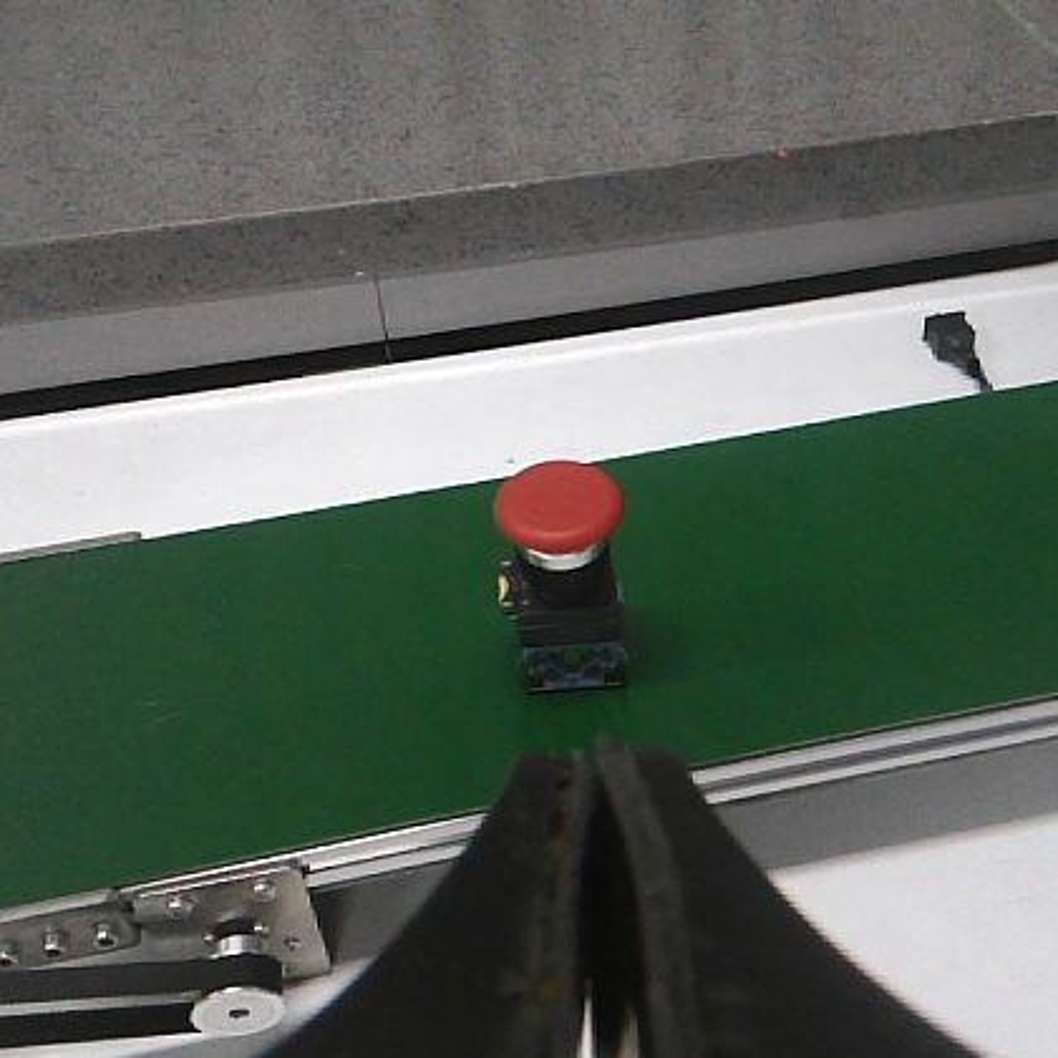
**Can you estimate how wide the red button at (552, 505) actually is (millimetres)?**
36 mm

**Please report the distance between the lens and the red button at (552, 505). Answer in millimetres.**
352 mm

